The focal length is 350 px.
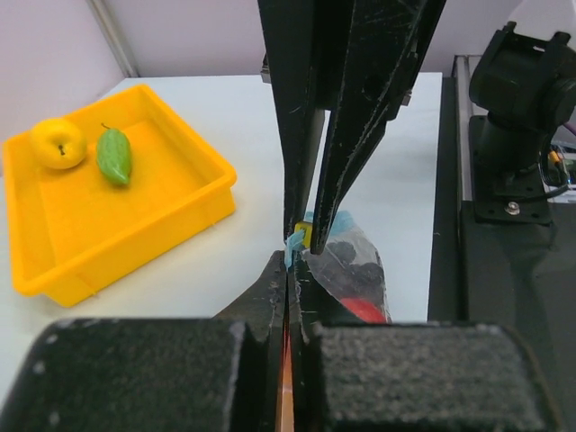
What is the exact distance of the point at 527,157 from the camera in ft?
1.226

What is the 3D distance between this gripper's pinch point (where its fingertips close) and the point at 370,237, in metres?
0.250

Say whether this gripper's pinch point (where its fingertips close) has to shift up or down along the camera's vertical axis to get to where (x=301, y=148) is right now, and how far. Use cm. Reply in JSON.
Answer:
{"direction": "up", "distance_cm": 4.4}

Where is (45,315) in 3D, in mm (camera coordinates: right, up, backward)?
(-264, -114, -376)

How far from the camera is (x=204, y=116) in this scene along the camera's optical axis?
633mm

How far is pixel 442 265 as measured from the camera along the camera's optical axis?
34.8cm

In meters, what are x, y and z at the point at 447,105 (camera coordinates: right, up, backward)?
(0.244, 0.163, -0.546)

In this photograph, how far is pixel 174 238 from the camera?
404 millimetres

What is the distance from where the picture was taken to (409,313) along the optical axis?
1.032ft

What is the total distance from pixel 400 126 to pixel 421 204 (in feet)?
0.530

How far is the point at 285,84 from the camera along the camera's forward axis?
138 mm

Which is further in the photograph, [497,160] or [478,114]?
[478,114]

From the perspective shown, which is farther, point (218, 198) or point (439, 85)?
point (439, 85)

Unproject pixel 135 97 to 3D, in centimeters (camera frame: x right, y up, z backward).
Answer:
(-27.4, 20.0, -62.2)

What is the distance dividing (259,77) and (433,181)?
1.436 feet

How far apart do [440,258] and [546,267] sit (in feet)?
0.299

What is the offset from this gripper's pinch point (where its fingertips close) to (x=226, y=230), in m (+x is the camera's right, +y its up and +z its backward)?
(-0.075, -0.006, -0.275)

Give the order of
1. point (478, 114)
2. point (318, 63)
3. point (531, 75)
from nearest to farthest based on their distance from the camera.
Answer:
point (318, 63) → point (531, 75) → point (478, 114)

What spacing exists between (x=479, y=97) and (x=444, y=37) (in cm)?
34.2

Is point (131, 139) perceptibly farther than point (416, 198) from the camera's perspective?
Yes

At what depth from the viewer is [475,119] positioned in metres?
0.483

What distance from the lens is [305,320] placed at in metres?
0.078

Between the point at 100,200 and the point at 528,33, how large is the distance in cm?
53.8

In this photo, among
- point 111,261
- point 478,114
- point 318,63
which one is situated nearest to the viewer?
point 318,63

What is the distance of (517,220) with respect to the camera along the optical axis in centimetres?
35.4

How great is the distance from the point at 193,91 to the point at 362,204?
47.2 cm

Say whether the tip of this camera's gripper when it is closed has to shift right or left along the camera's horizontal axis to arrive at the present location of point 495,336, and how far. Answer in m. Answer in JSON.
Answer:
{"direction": "right", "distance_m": 0.022}
